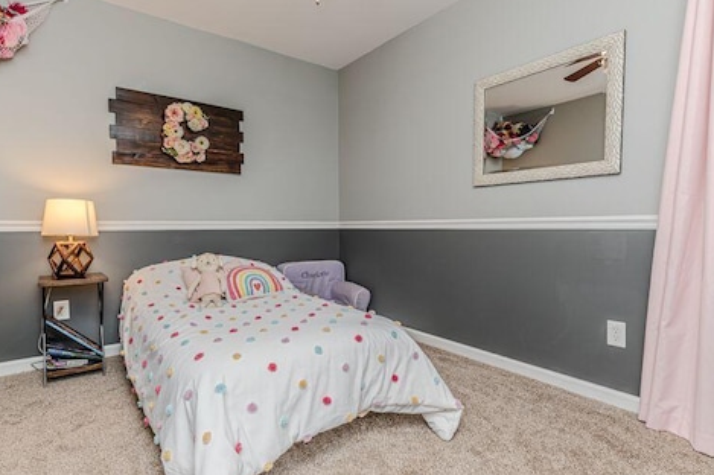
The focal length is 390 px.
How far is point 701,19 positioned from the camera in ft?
5.27

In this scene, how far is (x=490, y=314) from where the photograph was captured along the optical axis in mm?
2536

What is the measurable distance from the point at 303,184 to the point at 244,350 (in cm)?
238

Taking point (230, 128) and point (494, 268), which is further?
point (230, 128)

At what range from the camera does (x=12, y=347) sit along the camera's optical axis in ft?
7.69

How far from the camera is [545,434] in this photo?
1.71 metres

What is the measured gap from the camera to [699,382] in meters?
1.61

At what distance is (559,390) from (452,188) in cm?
140

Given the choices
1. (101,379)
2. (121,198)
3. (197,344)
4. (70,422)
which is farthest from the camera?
(121,198)

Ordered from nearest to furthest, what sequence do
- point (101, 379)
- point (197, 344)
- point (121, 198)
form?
point (197, 344) < point (101, 379) < point (121, 198)

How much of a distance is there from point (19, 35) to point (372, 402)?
2802mm

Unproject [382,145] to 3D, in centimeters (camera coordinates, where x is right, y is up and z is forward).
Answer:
(22, 78, 331)

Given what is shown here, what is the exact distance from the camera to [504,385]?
2.20m

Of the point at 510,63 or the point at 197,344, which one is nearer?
the point at 197,344

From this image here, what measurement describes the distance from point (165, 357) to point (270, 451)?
22.2 inches

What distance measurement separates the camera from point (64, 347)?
7.71ft

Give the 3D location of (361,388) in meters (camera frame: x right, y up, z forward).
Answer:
(0.02, -0.60, 1.52)

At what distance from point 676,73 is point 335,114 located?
2.63 m

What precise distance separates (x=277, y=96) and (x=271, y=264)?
1.46 metres

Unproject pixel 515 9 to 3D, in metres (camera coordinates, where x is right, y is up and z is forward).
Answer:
(0.94, 1.35, 2.34)

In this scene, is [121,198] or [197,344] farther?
[121,198]

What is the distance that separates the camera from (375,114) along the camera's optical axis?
3.36 meters

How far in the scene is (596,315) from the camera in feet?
6.73
